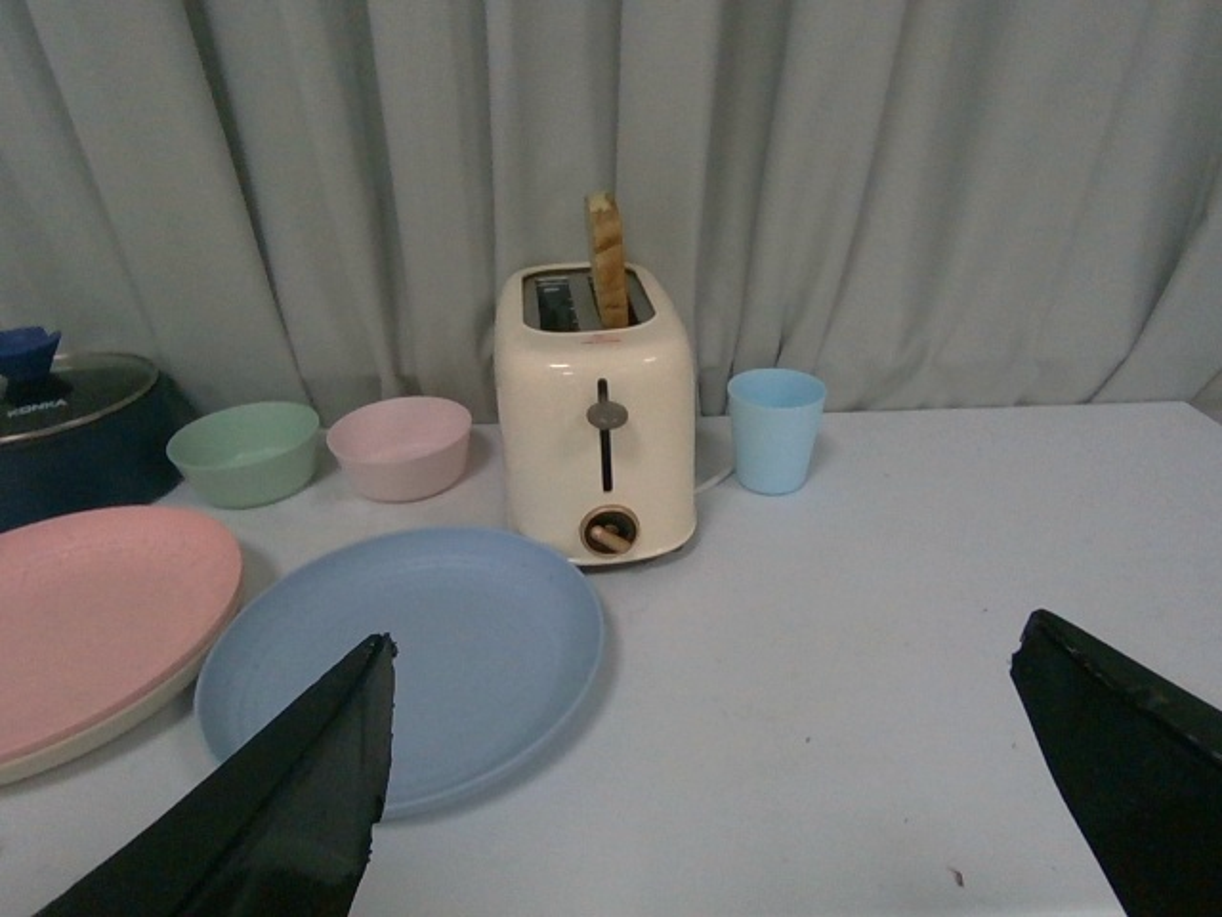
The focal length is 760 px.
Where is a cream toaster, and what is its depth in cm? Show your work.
Position in the image: (594, 442)
Edges: (498, 419), (693, 408)
Size in pixels = sqrt((693 - 498)^2 + (419 - 408)^2) = 195 px
Real size: about 12.7 cm
Distance from the camera = focal length * real size / size in pixels = 760 * 12.7 / 195 = 49.5 cm
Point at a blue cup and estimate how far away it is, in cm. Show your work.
Position in the image: (776, 430)
Edges: (777, 369), (777, 495)
Size in pixels = 495 - 369 = 126 px
Real size: about 10.5 cm
Distance from the camera = focal length * real size / size in pixels = 760 * 10.5 / 126 = 63.3 cm
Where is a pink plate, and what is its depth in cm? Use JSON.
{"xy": [94, 612], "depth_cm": 50.2}
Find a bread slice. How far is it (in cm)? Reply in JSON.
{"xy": [606, 260], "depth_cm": 51.1}
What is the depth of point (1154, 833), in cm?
7.7
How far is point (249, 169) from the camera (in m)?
0.60
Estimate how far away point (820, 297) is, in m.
0.65
